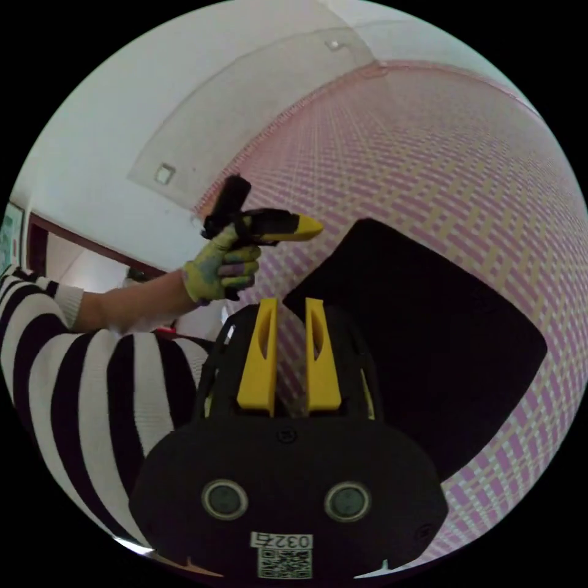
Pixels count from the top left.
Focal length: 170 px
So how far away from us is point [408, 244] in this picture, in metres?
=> 0.169 m
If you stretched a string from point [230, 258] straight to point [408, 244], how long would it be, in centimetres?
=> 21.5 cm
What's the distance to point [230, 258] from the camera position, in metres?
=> 0.206 m
